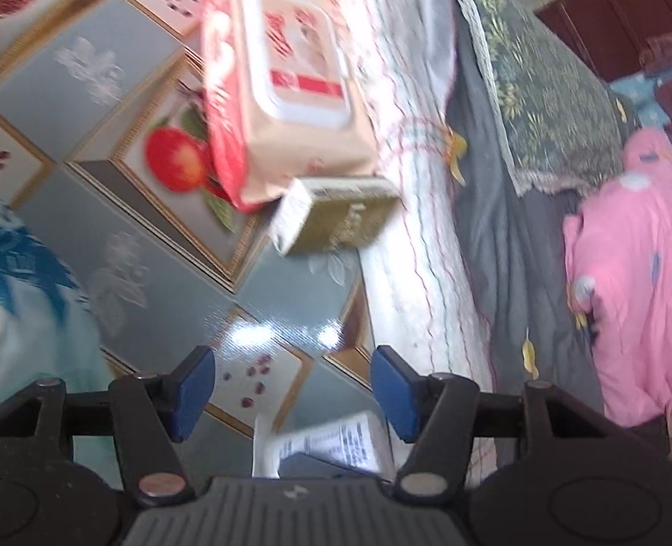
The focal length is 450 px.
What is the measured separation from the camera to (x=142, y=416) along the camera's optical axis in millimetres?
78

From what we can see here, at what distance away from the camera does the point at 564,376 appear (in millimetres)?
458

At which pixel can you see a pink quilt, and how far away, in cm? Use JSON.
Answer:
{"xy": [659, 285], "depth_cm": 50.4}

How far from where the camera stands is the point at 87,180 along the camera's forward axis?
231 millimetres

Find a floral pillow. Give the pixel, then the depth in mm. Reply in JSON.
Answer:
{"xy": [546, 83], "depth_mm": 499}

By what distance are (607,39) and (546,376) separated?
8.111 feet

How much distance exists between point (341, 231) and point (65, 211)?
178mm

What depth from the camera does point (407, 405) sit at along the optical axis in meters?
0.109

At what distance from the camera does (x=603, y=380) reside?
52.6 cm

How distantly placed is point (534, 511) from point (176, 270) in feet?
0.788

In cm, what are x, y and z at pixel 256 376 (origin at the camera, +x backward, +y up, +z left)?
(-27.2, -6.6, 5.0)

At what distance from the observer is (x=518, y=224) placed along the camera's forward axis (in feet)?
1.428

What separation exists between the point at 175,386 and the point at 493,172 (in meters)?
0.358

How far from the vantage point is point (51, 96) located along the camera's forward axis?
0.223 meters

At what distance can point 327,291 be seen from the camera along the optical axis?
32.1 cm

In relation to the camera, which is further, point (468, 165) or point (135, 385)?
point (468, 165)

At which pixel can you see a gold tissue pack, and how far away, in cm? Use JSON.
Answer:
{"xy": [332, 214], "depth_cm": 28.1}

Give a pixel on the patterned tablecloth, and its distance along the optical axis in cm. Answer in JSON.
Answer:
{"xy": [64, 83], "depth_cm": 23.0}

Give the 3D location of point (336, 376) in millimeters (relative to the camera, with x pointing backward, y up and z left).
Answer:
(-309, -73, -1)

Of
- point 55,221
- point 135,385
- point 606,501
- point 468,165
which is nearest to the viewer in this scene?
point 606,501

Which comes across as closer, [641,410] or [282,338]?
[282,338]

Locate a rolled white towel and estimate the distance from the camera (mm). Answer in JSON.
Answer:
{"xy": [415, 178], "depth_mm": 314}
